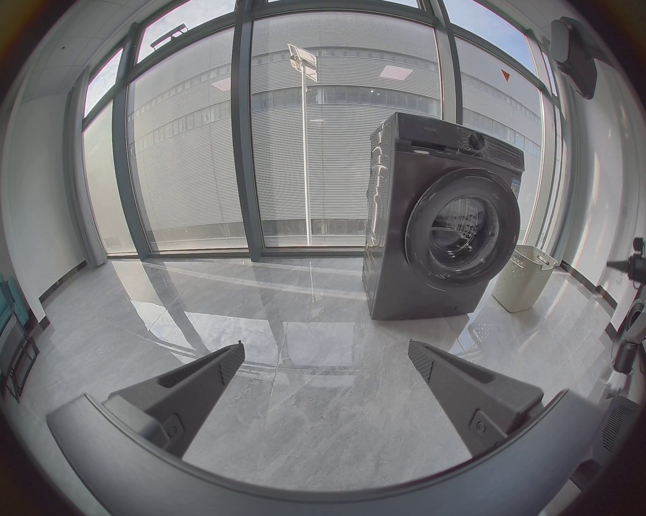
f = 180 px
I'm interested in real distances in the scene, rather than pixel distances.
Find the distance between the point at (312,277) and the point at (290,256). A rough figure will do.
Looks like 36 centimeters.

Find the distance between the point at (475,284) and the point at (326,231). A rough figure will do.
Looks like 105 centimeters.

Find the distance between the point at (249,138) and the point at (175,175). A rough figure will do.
Looks like 77 centimeters.

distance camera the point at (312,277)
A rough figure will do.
About 114 centimeters from the camera.

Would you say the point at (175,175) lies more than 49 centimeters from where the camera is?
Yes

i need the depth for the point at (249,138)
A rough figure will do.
The depth is 103 centimeters.

